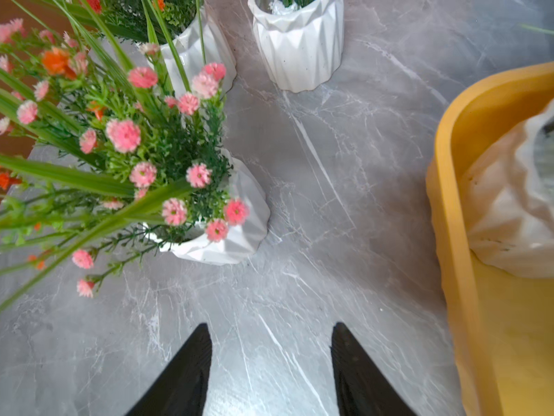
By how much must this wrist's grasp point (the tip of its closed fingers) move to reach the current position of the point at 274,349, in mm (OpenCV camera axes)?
(0, 66, 110)

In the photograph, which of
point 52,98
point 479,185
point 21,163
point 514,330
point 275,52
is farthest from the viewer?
point 275,52

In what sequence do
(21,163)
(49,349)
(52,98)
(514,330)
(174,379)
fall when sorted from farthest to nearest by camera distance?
(49,349)
(514,330)
(52,98)
(21,163)
(174,379)

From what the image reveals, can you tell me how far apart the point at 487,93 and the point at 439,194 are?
2.69 inches

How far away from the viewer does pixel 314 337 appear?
0.201m

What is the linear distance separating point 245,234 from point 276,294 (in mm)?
66

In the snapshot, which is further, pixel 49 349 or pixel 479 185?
pixel 49 349

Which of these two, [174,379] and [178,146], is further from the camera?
[178,146]

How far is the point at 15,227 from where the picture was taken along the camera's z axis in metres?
0.094

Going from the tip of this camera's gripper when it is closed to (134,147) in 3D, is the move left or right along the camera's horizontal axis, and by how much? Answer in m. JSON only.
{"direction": "left", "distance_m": 0.056}

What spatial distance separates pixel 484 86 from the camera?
0.492ft

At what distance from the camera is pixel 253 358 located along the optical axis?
0.208 metres

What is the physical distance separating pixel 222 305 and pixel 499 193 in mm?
223

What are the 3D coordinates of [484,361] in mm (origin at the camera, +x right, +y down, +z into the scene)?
(100, 69, 117)

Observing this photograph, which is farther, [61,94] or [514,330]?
[514,330]

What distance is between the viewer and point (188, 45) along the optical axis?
0.235 metres

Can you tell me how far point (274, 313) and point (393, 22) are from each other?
0.322 meters

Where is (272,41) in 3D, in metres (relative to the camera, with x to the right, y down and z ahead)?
(-0.005, -0.151, 0.223)

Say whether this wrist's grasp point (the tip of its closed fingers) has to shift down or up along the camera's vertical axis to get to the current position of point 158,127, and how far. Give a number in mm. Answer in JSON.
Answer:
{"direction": "up", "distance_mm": 84}

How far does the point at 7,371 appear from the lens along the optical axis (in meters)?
0.264

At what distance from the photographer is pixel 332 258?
21.4 cm

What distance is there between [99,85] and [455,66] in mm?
300

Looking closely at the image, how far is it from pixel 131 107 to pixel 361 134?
0.206 m

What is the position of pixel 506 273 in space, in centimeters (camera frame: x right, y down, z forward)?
(17.3, 4.6, 18.2)

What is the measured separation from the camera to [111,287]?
0.856 feet

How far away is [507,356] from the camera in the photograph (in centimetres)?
17.0

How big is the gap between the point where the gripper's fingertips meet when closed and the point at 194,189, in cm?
7.2
